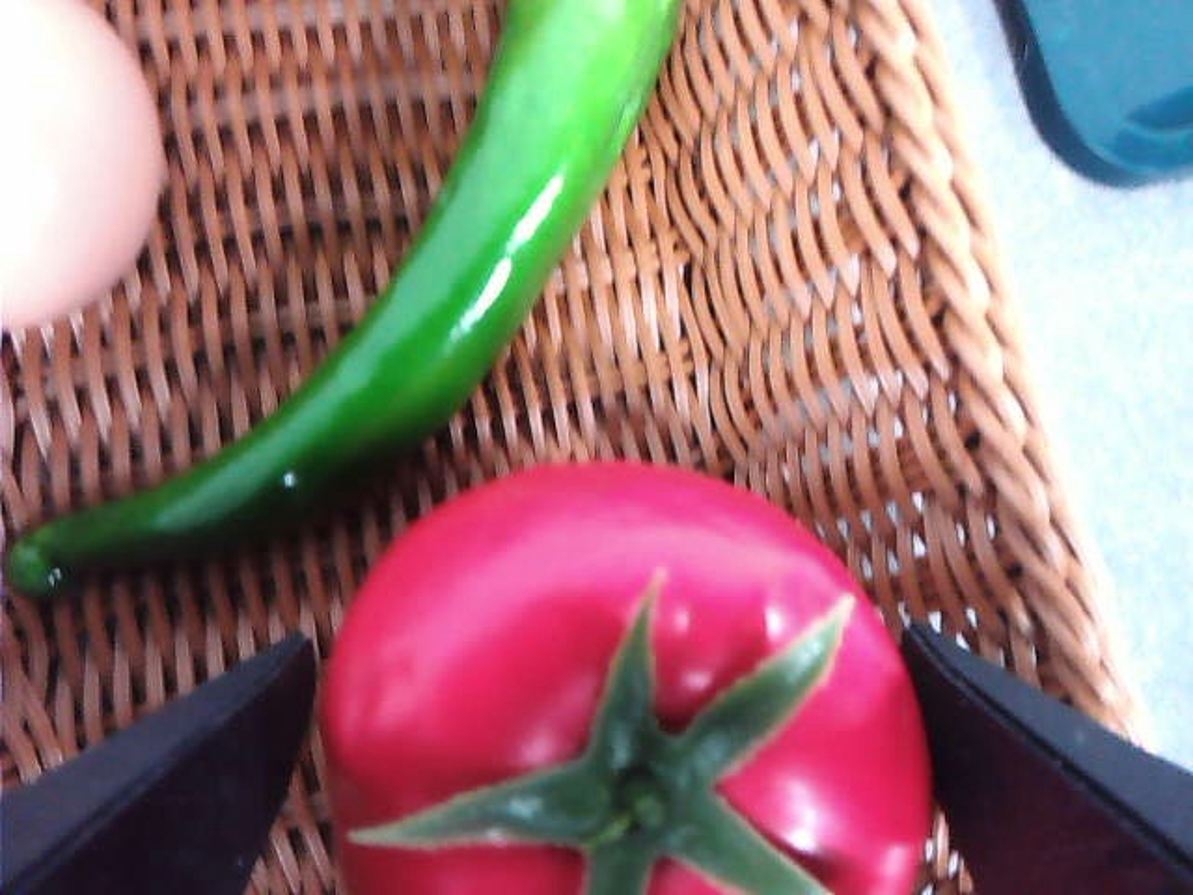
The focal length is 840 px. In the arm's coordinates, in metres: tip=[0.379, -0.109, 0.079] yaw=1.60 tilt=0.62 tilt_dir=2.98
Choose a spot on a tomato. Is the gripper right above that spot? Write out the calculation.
Tomato: pixel (481, 633)
Going straight down, the gripper lands at: (617, 651)
Error right in the picture ~ -0.019 m
Error up in the picture ~ 0.002 m
Picture right, in the arm's axes = (cos(yaw), sin(yaw)) = (cos(1.60), sin(1.60)) = (-0.029, 1.000)
Picture up, in the arm's axes = (-sin(yaw), cos(yaw)) = (-1.000, -0.029)
Move = error right * picture right + error up * picture up = -0.019 * (-0.029, 1.000) + 0.002 * (-1.000, -0.029) = (-0.001, -0.019) m
New position = tip + move = (0.379, -0.109) + (-0.001, -0.019) = (0.378, -0.128) m
Distance to move = sqrt((-0.001)**2 + (-0.019)**2) = 0.019 m
Lined up (within 0.02 m)? 0.019 < 0.02, so yes
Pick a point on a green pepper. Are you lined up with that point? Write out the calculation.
Green pepper: pixel (573, 73)
Going straight down, the gripper lands at: (617, 651)
Error right in the picture ~ -0.007 m
Error up in the picture ~ 0.099 m
Picture right, in the arm's axes = (cos(yaw), sin(yaw)) = (cos(1.60), sin(1.60)) = (-0.029, 1.000)
Picture up, in the arm's axes = (-sin(yaw), cos(yaw)) = (-1.000, -0.029)
Move = error right * picture right + error up * picture up = -0.007 * (-0.029, 1.000) + 0.099 * (-1.000, -0.029) = (-0.099, -0.010) m
New position = tip + move = (0.379, -0.109) + (-0.099, -0.010) = (0.280, -0.119) m
Distance to move = sqrt((-0.099)**2 + (-0.010)**2) = 0.100 m
Lined up (within 0.02 m)? 0.100 >= 0.02, so no
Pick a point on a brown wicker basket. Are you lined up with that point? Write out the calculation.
Brown wicker basket: pixel (772, 316)
Going straight down, the gripper lands at: (617, 651)
Error right in the picture ~ 0.034 m
Error up in the picture ~ 0.063 m
Picture right, in the arm's axes = (cos(yaw), sin(yaw)) = (cos(1.60), sin(1.60)) = (-0.029, 1.000)
Picture up, in the arm's axes = (-sin(yaw), cos(yaw)) = (-1.000, -0.029)
Move = error right * picture right + error up * picture up = 0.034 * (-0.029, 1.000) + 0.063 * (-1.000, -0.029) = (-0.064, 0.032) m
New position = tip + move = (0.379, -0.109) + (-0.064, 0.032) = (0.315, -0.077) m
Distance to move = sqrt((-0.064)**2 + 0.032**2) = 0.072 m
Lined up (within 0.02 m)? 0.072 >= 0.02, so no
